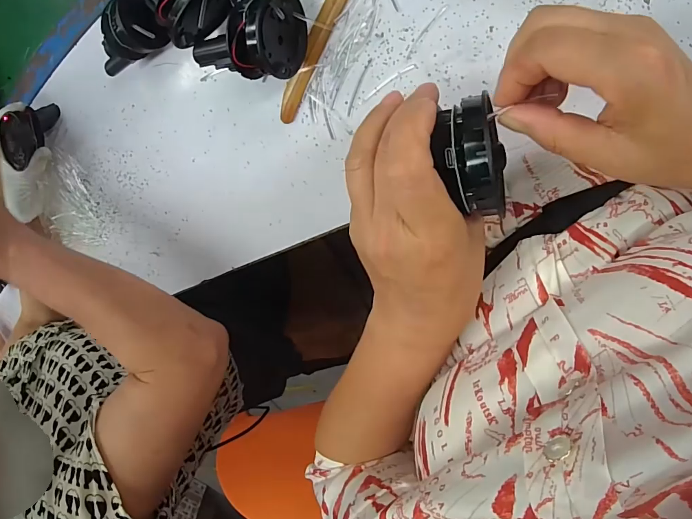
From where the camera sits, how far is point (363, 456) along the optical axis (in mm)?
321

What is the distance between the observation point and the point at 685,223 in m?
0.198

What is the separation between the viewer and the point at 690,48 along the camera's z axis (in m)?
0.221

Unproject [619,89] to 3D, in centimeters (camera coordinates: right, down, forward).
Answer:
(9.8, -6.2, 12.2)

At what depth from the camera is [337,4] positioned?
10.80 inches

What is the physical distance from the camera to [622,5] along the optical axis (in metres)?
0.223

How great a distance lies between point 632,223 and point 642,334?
0.316 feet

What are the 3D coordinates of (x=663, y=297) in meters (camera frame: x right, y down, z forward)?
(0.143, 0.022, 0.153)

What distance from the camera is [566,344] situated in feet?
0.613

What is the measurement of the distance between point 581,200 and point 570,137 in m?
0.118

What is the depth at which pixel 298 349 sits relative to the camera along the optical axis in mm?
754

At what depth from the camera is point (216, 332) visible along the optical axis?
38.9 cm

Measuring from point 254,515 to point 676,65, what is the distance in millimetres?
949

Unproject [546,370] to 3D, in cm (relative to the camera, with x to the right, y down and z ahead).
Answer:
(9.7, 5.8, 19.0)

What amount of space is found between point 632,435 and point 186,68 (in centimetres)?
40.1

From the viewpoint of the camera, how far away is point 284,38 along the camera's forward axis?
271 millimetres
